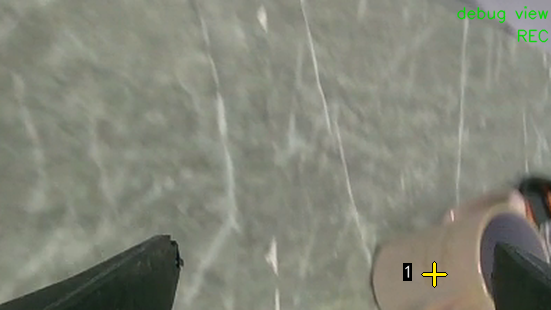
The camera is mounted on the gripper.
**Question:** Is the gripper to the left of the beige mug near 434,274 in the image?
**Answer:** yes

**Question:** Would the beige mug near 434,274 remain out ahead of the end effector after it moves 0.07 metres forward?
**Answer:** yes

